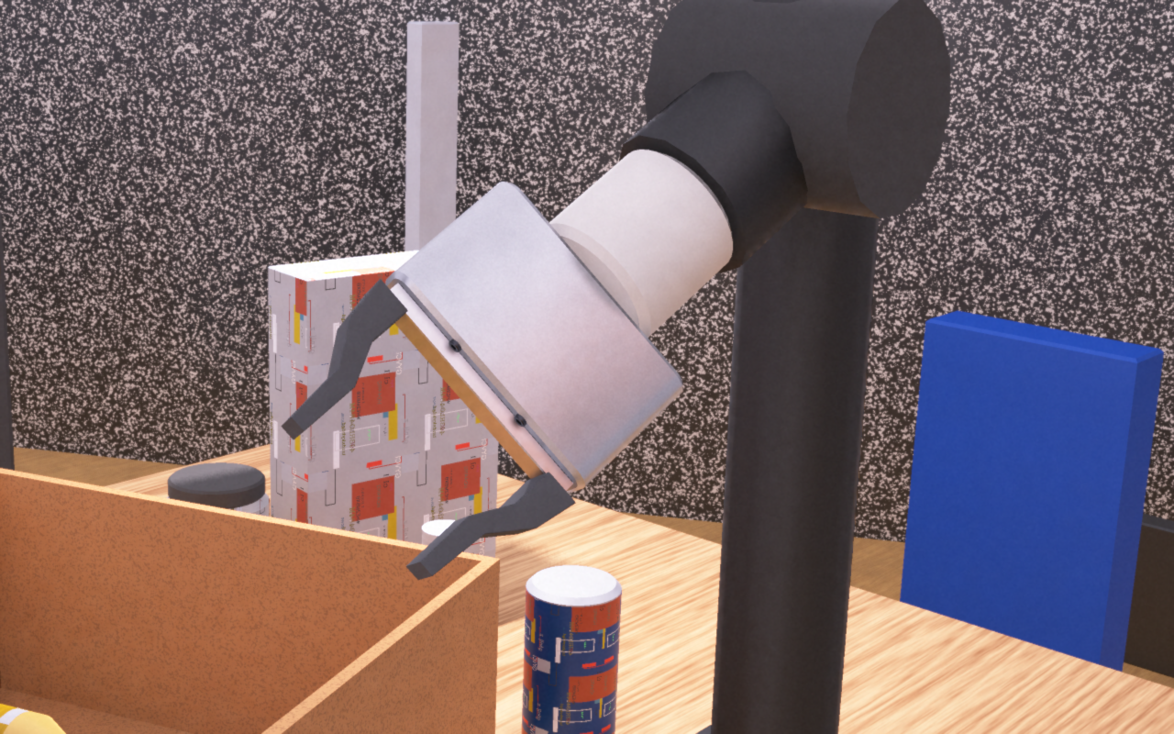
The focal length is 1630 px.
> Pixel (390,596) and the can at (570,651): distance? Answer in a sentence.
The vector from pixel (390,596) to the can at (570,651) has a length of 5.2 in.
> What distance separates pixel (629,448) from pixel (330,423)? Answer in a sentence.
Pixel (330,423) lies at a distance from pixel (629,448) of about 114.9 in.
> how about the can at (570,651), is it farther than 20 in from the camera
yes
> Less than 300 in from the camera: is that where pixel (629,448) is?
yes
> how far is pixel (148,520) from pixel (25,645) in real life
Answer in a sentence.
The direct distance between pixel (25,645) and pixel (148,520) works out to 6.2 in.
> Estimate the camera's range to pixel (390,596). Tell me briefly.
The scene depth at pixel (390,596) is 41.5 in.
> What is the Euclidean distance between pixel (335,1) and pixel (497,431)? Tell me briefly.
As the crow flies, pixel (335,1) to pixel (497,431) is 140.7 in.
